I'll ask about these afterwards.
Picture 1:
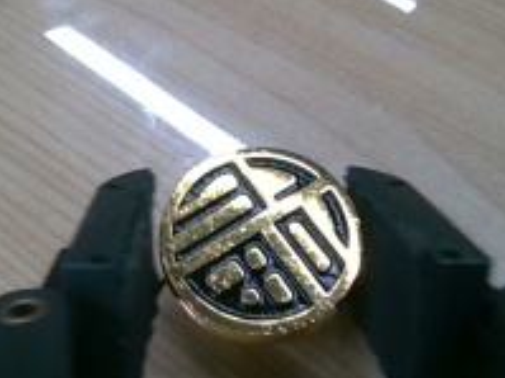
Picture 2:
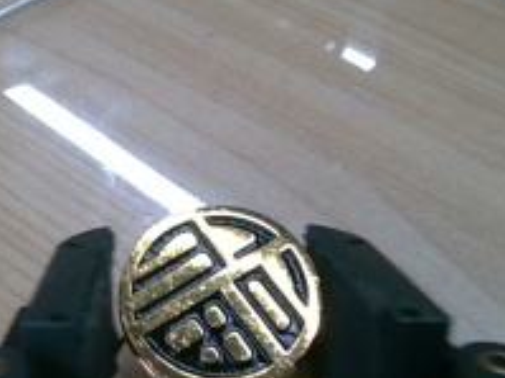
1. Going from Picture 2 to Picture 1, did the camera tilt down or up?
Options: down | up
down
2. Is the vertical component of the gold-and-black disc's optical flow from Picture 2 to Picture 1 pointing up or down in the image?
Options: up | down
up
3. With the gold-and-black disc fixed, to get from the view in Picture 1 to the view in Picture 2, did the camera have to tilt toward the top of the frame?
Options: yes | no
yes
